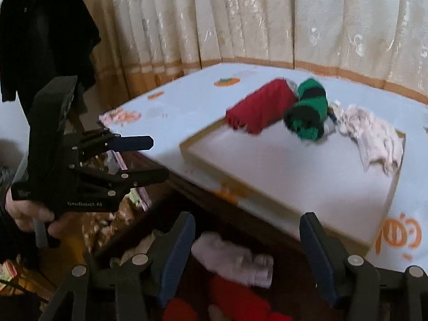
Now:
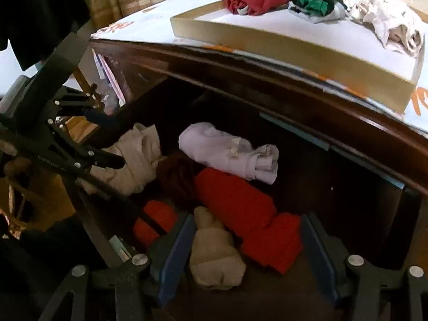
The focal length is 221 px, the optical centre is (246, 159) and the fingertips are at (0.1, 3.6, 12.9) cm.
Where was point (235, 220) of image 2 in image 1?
[240, 316]
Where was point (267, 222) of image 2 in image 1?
[264, 318]
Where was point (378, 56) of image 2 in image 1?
[357, 189]
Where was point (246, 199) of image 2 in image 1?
[248, 302]
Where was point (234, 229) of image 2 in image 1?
out of view
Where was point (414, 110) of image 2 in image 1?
[375, 250]
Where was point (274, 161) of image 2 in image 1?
[270, 270]
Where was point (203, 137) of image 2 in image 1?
[212, 248]
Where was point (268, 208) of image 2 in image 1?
[265, 308]
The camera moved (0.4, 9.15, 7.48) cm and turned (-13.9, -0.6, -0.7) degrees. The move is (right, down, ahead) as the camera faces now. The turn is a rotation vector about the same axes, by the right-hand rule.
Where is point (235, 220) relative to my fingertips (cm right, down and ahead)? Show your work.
In image 1: (240, 316)
Lens distortion: too large to triangulate
Depth by eye ≈ 22.2 cm
Right of the camera ≈ -1.1 cm
Down from the camera ≈ 6.3 cm
From the fingertips = (right, down, depth) - fingertips = (-1.1, 6.3, 22.2) - (0.1, 3.6, 12.9) = (-1.2, 2.7, 9.3) cm
Is that point where the fingertips would close? no
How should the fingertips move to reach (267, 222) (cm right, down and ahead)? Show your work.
In image 1: (264, 318)
Lens distortion: too large to triangulate
Depth by eye ≈ 21.5 cm
Right of the camera ≈ 2.1 cm
Down from the camera ≈ 6.4 cm
From the fingertips = (right, down, depth) - fingertips = (2.1, 6.4, 21.5) - (0.1, 3.6, 12.9) = (2.0, 2.8, 8.6) cm
Is that point where the fingertips would close? no
